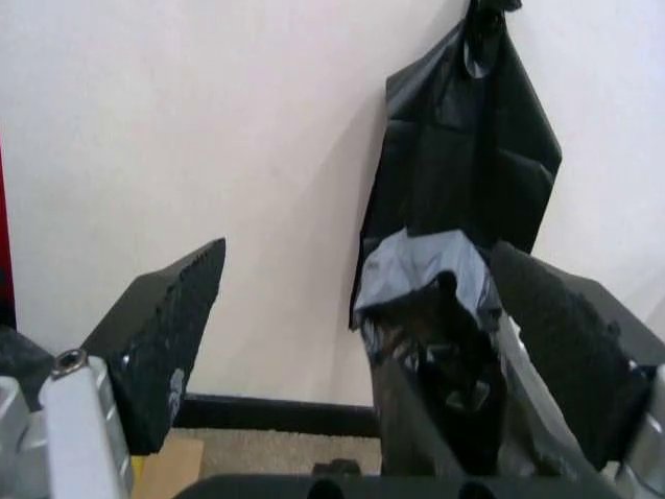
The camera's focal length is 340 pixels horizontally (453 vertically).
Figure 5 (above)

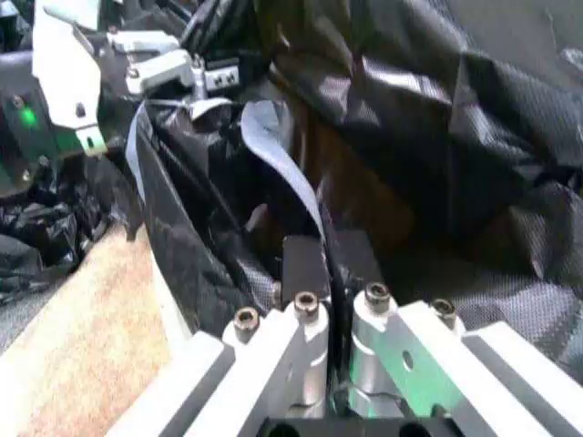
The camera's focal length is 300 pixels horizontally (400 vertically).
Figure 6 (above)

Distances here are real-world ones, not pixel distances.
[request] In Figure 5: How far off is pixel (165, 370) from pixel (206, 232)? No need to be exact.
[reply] Somewhere around 441 mm.
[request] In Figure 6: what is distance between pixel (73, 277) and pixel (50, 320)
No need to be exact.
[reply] That's roughly 75 mm.
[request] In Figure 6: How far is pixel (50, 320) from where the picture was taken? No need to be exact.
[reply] Approximately 598 mm.
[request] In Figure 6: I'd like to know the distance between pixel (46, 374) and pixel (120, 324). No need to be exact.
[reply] Close to 147 mm.
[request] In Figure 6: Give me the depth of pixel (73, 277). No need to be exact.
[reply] Estimated at 638 mm.
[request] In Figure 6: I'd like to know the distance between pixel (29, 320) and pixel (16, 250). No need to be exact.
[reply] They're about 111 mm apart.
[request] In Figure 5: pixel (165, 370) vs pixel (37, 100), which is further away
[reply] That's pixel (37, 100).
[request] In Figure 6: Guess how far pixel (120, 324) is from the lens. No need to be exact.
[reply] It's roughly 561 mm from the lens.
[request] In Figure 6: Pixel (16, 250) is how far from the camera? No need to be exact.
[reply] Somewhere near 591 mm.
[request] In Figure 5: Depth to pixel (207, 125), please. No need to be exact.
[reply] Depth: 461 mm.
